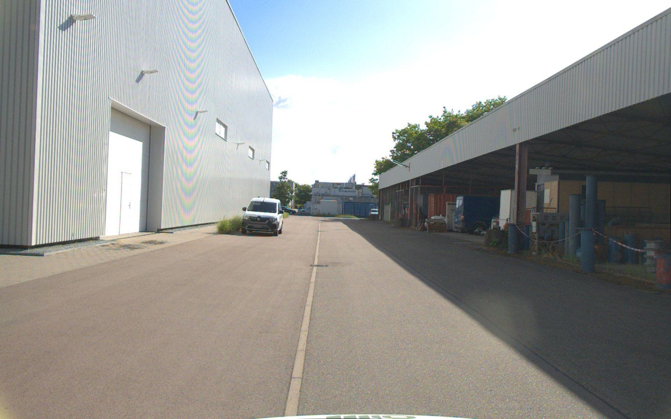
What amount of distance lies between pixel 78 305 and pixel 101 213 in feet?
35.8

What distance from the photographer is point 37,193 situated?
540 inches

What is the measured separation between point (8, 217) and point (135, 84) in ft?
27.1

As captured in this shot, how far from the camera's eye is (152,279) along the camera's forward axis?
35.2 ft

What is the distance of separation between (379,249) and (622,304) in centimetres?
1201

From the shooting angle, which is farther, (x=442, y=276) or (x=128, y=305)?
(x=442, y=276)

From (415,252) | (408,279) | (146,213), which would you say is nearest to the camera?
(408,279)

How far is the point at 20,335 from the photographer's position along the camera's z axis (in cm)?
594

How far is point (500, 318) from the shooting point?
25.9 feet

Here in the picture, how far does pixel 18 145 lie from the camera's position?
13.6m

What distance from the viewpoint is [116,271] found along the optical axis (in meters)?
11.4

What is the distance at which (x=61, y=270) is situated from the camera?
11049 mm

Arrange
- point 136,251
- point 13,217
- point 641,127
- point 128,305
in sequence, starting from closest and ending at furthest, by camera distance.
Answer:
point 128,305 < point 13,217 < point 136,251 < point 641,127

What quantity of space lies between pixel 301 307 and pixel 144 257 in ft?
23.1

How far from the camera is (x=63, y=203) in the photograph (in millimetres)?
15146

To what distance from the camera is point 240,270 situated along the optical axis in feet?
43.3

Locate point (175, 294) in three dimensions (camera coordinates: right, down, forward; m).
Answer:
(-2.68, 1.37, 9.15)

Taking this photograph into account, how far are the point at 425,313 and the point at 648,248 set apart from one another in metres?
8.76

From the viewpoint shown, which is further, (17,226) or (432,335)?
(17,226)

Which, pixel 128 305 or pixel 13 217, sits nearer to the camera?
pixel 128 305

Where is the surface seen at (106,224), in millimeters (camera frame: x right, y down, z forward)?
(-7548, 561, 18173)

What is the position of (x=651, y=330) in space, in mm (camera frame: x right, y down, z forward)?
(3949, 1513, 7177)

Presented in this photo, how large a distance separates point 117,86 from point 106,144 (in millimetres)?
2011
